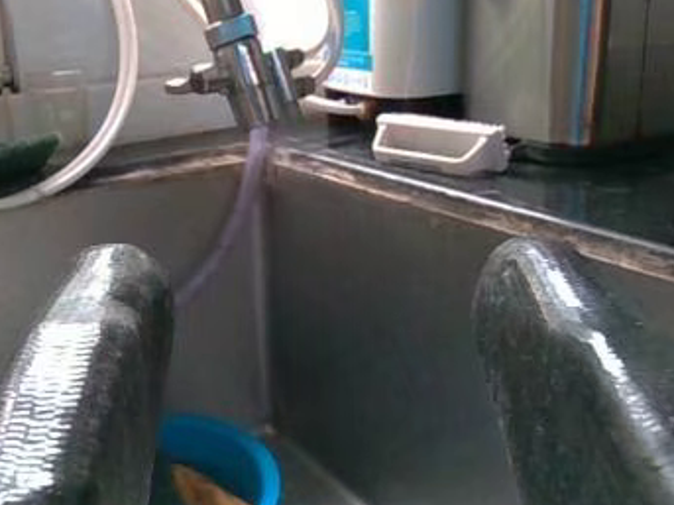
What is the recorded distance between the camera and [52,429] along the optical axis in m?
0.061

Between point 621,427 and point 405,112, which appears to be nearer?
point 621,427

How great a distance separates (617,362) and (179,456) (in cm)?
47.2

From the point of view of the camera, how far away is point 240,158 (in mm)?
533

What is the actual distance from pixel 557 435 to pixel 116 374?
4.2 centimetres

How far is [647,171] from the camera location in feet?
1.373

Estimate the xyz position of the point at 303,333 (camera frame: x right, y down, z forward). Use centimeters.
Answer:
(-2.3, 5.3, 52.5)

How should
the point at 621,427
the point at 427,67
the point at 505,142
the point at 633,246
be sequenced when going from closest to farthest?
1. the point at 621,427
2. the point at 633,246
3. the point at 505,142
4. the point at 427,67

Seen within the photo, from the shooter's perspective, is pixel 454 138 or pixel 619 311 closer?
pixel 619 311

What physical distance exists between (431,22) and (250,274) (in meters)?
0.207

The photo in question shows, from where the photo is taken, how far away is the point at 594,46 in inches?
16.82

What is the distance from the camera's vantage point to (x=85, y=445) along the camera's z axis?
6.1 cm

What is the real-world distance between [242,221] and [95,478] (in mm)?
480

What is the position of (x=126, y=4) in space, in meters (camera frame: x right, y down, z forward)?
(-0.140, -0.165, 0.510)

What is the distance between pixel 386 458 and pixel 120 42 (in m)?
0.317

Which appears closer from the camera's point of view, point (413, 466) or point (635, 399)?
point (635, 399)

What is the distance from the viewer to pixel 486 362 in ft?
0.336

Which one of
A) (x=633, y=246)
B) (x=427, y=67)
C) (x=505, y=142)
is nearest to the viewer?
(x=633, y=246)

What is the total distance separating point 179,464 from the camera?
1.660ft

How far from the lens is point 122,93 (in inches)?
19.57

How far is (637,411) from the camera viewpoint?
67mm

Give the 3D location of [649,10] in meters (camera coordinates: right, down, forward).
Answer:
(0.168, -0.131, 0.436)
